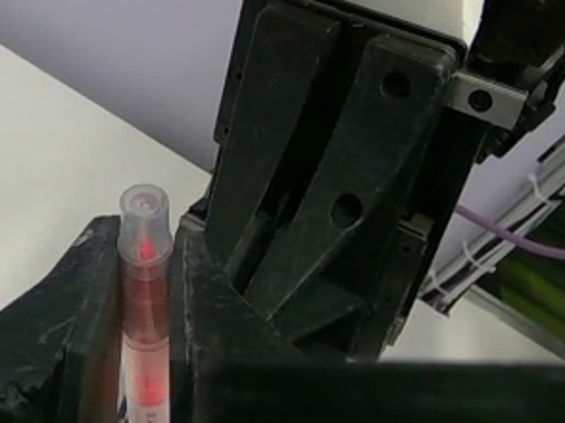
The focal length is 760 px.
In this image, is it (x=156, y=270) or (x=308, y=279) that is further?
(x=308, y=279)

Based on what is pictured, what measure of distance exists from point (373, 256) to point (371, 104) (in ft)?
0.152

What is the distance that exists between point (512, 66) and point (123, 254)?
0.182 metres

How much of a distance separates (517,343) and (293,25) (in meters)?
0.852

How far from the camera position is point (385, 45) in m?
0.190

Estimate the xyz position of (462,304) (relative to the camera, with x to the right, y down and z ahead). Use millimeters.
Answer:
(215, 112, 963)

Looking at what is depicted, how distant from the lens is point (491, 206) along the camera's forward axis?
0.866 m

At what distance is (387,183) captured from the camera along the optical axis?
0.193m

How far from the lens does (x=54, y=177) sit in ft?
2.285

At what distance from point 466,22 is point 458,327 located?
754 millimetres

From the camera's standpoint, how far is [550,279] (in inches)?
124.26

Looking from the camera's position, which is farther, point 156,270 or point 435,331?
point 435,331

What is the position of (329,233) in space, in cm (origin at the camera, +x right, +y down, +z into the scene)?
(1.1, 0.5, 19.3)

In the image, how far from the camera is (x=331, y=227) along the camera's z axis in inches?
7.61

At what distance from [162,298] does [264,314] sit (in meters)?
0.088

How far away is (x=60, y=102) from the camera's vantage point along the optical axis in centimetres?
77.5

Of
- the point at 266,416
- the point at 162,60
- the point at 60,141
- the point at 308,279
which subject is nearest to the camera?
the point at 266,416

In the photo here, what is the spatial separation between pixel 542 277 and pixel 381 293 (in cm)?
308.0

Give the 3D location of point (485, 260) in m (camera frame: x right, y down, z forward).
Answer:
(0.223, 0.053, 0.883)

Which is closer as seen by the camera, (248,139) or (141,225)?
(141,225)

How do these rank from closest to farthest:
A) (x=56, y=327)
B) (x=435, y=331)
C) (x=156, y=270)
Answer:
(x=56, y=327)
(x=156, y=270)
(x=435, y=331)

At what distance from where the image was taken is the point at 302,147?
203 mm

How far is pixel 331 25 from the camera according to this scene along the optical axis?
19.4 centimetres
